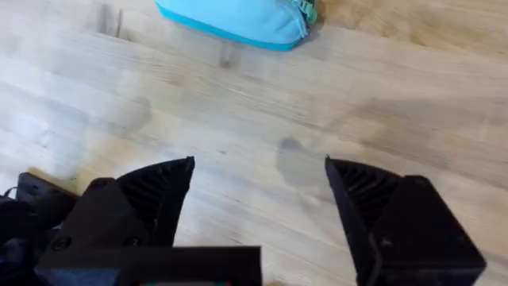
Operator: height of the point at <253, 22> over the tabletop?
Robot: about 5.8 centimetres
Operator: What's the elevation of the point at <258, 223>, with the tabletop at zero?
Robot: about 0.0 centimetres
